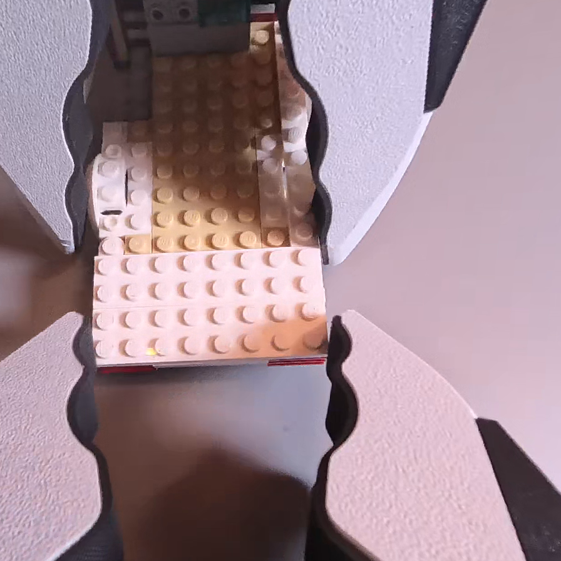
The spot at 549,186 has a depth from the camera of 0.188 m.
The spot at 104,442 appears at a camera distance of 0.142 m.
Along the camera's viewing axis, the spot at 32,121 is 0.114 m out.
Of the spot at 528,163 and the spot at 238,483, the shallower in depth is the spot at 238,483.
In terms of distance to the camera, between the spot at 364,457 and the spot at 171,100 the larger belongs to the spot at 171,100.
